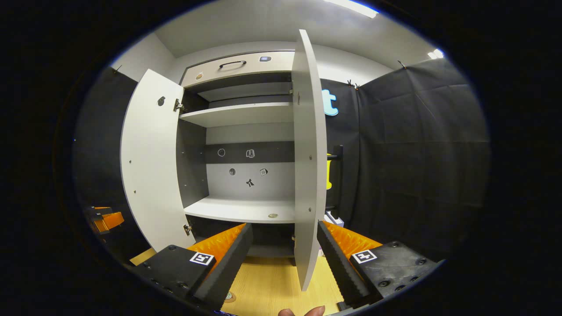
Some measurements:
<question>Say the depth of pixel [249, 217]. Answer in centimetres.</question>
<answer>About 49.0 cm</answer>
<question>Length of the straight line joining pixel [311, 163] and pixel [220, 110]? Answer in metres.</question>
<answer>About 0.434 m</answer>
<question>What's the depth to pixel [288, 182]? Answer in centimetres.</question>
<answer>About 75.9 cm</answer>
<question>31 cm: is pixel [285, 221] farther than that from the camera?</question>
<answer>Yes</answer>
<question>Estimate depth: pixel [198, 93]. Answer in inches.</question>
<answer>About 21.1 in</answer>
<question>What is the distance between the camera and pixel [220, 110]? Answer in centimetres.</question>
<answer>About 46.5 cm</answer>
